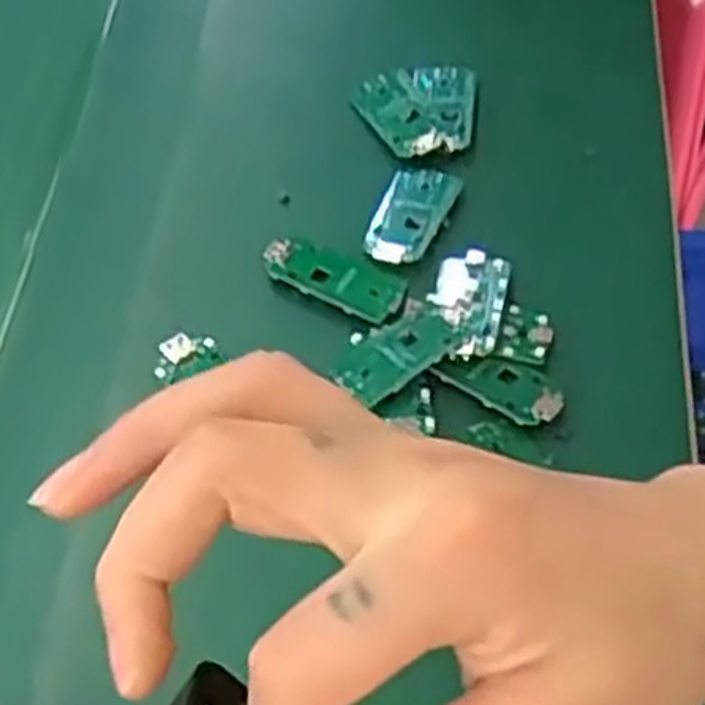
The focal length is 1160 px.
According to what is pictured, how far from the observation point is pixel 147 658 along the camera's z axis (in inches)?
8.63

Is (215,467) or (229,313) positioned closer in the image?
(215,467)

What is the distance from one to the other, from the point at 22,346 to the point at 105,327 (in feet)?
0.117

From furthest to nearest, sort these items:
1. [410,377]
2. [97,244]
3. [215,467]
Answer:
[97,244] → [410,377] → [215,467]

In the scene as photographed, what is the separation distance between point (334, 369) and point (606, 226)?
0.500ft

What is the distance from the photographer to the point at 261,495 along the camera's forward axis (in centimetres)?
22.2

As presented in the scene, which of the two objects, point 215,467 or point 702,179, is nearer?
point 215,467

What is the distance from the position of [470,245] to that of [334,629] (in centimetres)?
34.4

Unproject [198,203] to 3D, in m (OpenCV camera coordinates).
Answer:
(-0.074, -0.072, 0.567)

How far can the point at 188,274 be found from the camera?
1.752 feet

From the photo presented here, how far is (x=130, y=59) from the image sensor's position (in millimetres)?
626

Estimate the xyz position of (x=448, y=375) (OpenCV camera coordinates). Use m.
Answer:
(0.041, 0.010, 0.489)

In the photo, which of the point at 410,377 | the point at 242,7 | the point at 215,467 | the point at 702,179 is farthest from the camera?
the point at 702,179

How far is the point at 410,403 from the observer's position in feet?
1.587

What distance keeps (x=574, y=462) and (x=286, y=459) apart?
0.278m

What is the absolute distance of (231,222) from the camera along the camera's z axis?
1.829 feet

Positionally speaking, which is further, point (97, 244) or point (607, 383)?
point (97, 244)

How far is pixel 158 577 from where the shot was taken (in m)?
0.221

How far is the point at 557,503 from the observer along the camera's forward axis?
23.1 centimetres

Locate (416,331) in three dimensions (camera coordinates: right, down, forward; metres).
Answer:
(0.028, -0.009, 0.502)

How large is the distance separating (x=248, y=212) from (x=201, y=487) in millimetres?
354

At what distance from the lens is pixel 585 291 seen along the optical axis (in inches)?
20.49
